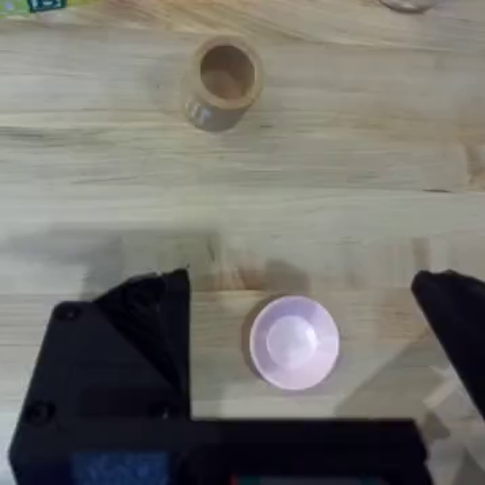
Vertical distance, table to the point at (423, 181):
0 cm
